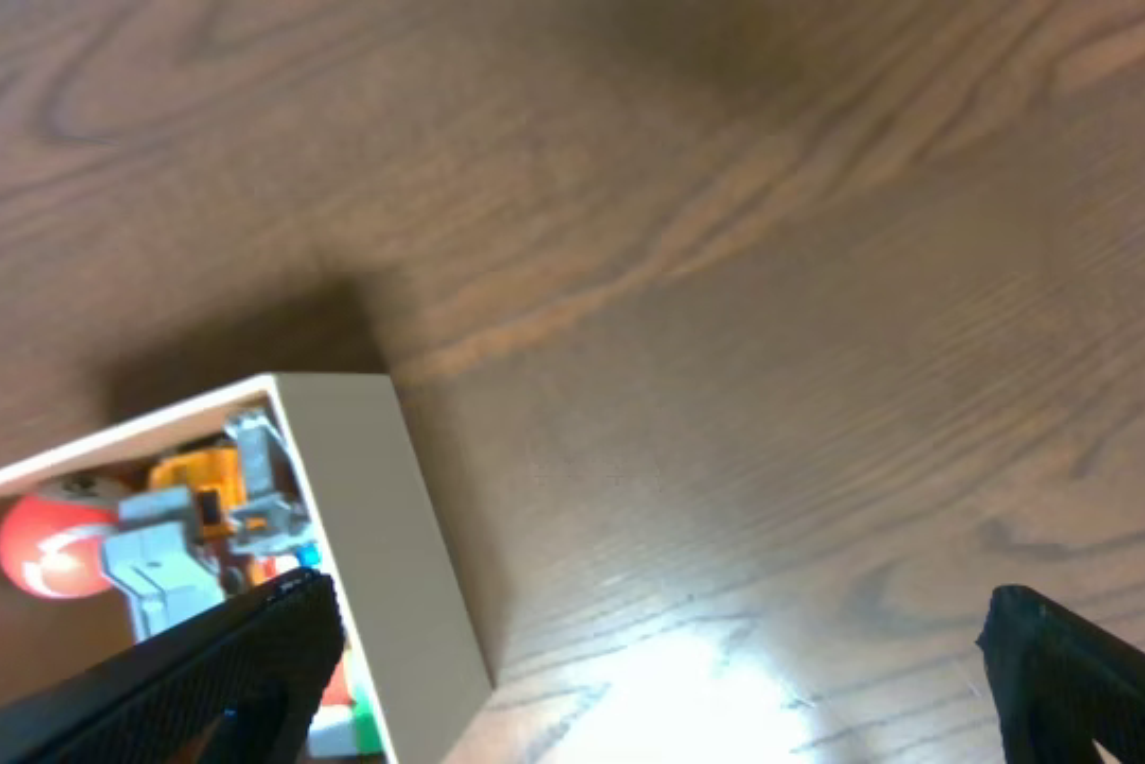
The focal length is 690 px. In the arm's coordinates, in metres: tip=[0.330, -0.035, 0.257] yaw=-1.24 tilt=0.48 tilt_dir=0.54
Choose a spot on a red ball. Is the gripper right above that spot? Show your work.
Red ball: pixel (60, 521)
Going straight down, the gripper lands at: (710, 465)
Offset right in the image ~ -0.296 m
Offset up in the image ~ -0.024 m
Image right, in the arm's axes = (cos(yaw), sin(yaw)) = (cos(-1.24), sin(-1.24)) = (0.325, -0.946)
Image up, in the arm's axes = (-sin(yaw), cos(yaw)) = (0.946, 0.325)
Move = offset right * image right + offset up * image up = -0.296 * (0.325, -0.946) + (-0.024) * (0.946, 0.325) = (-0.119, 0.272) m
Goal = tip + move = (0.330, -0.035) + (-0.119, 0.272) = (0.211, 0.237) m
Length of the move = sqrt((-0.119)**2 + 0.272**2) = 0.297 m
Lined up (within 0.02 m)? 0.297 >= 0.02, so no
